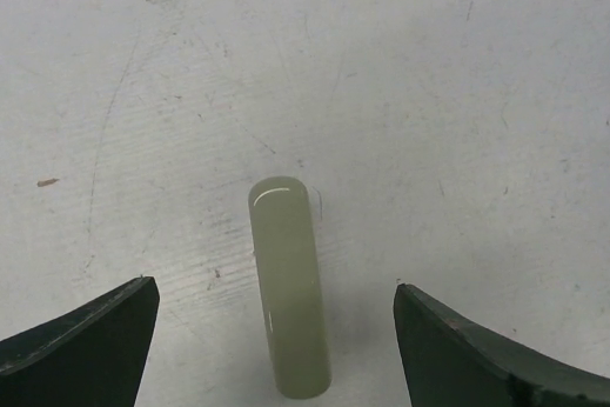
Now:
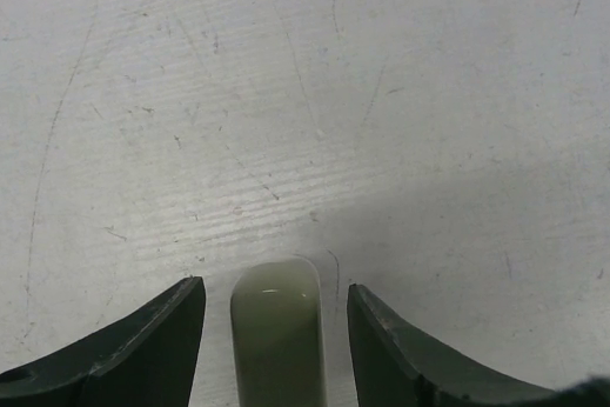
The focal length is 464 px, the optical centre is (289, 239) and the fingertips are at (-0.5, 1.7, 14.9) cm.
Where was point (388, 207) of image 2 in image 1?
[353, 153]
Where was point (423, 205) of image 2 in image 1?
[377, 150]
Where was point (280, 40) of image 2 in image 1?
[270, 46]
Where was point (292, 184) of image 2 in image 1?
[283, 141]
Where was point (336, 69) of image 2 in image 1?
[310, 63]
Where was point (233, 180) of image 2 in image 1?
[241, 141]
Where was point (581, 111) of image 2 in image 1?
[479, 82]
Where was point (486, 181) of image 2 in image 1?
[419, 132]
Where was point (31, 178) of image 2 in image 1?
[92, 149]
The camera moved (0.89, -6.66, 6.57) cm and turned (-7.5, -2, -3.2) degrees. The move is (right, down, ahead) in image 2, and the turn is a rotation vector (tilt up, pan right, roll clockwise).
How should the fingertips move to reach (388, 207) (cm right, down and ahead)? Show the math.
In image 1: (353, 153)
Lens distortion: small
Without the rotation = (353, 153) rotated by (7.5, 2, 3.2) degrees = (379, 92)
Parallax in y = 92 - 207 = -115 px
Pixels from centre = 92 - 239 = -147 px
Depth = (focal length * move down - pixels from centre * move ahead) / parallax = (464 * (-6.66) - (-147) * 6.57) / (-115) = (-3090.24 - (-965.79)) / (-115) = -2124.45 / (-115) = 18.5 cm
Right of the camera = (x - centre x) * depth / focal length = (388 - 289) * 18.5 / 464 = 3.9 cm
Down from the camera = (y - centre y) * depth / focal length = (207 - 239) * 18.5 / 464 = -1.3 cm
Offset = (right, down, depth) - fingertips = (3.9, -1.3, 18.5) - (-0.5, 1.7, 14.9) = (4.4, -3.0, 3.6) cm
Between the fingers? no
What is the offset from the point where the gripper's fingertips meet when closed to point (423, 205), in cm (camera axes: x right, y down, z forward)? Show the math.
In image 1: (377, 150)
Lens distortion: small
Without the rotation = (377, 150) rotated by (7.5, 2, 3.2) degrees = (404, 90)
Parallax in y = 90 - 205 = -115 px
Pixels from centre = 90 - 239 = -149 px
Depth = (focal length * move down - pixels from centre * move ahead) / parallax = (464 * (-6.66) - (-149) * 6.57) / (-115) = (-3090.24 - (-978.93)) / (-115) = -2111.31 / (-115) = 18.4 cm
Right of the camera = (x - centre x) * depth / focal length = (423 - 289) * 18.4 / 464 = 5.3 cm
Down from the camera = (y - centre y) * depth / focal length = (205 - 239) * 18.4 / 464 = -1.3 cm
Offset = (right, down, depth) - fingertips = (5.3, -1.3, 18.4) - (-0.5, 1.7, 14.9) = (5.8, -3.0, 3.5) cm
Between the fingers? no
